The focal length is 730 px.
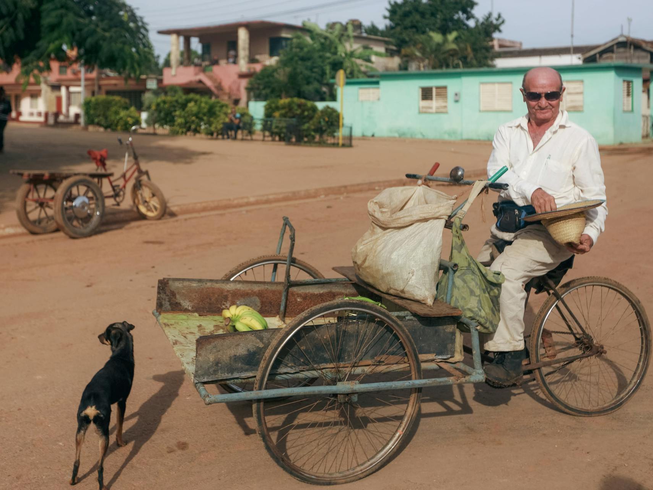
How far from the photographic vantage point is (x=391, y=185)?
1556 centimetres

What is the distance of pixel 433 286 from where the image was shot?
3791mm

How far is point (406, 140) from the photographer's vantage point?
3368 cm

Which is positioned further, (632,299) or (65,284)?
(65,284)

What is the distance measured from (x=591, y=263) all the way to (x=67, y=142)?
2014 centimetres

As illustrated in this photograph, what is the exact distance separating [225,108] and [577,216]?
1197 inches

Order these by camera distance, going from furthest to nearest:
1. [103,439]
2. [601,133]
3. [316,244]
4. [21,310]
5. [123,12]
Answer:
1. [601,133]
2. [123,12]
3. [316,244]
4. [21,310]
5. [103,439]

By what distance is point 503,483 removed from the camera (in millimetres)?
3591

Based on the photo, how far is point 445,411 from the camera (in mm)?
4500

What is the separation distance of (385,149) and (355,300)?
2287 cm

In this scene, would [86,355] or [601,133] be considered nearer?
[86,355]

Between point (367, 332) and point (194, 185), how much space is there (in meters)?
11.4

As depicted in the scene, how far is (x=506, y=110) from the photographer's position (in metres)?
32.6

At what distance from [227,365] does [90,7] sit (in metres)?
13.3

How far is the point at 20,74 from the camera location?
13891 mm

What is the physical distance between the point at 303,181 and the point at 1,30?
6663mm

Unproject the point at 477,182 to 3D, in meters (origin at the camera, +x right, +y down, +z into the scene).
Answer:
(0.80, -0.33, 3.88)

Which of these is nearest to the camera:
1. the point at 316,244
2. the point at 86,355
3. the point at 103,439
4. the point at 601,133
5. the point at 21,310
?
the point at 103,439

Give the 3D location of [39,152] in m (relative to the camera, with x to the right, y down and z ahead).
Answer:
(-7.98, -2.58, 20.05)

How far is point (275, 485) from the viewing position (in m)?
3.56

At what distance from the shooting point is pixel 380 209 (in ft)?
13.1

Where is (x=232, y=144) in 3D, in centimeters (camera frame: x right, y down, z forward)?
(-344, -369, 2662)
